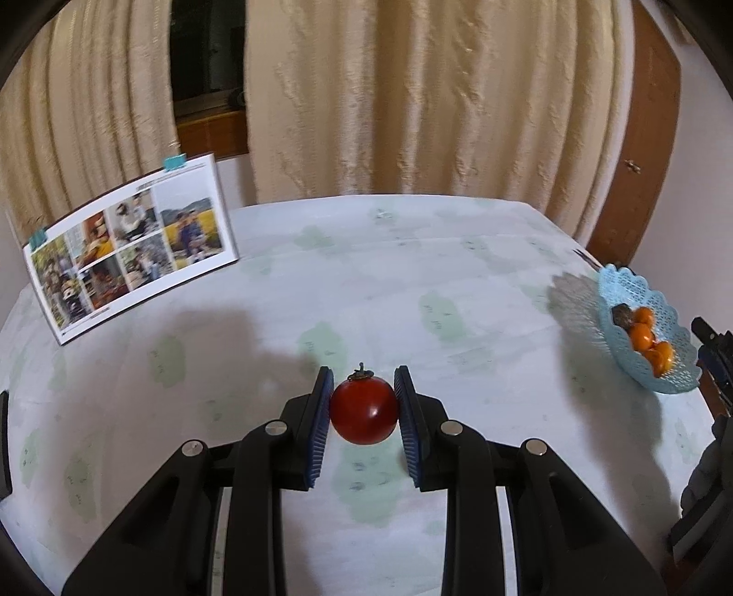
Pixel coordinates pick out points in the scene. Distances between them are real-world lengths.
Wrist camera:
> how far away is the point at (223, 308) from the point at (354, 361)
0.150 m.
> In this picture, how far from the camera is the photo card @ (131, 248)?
0.241 m.
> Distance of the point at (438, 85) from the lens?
0.520 m.
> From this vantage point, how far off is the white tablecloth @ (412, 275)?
0.322 m.
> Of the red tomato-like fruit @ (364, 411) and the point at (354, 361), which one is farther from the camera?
The point at (354, 361).
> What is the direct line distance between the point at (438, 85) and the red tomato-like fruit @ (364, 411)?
0.732 m.
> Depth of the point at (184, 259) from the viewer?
0.288 m.
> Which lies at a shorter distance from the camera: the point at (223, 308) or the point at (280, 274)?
The point at (223, 308).
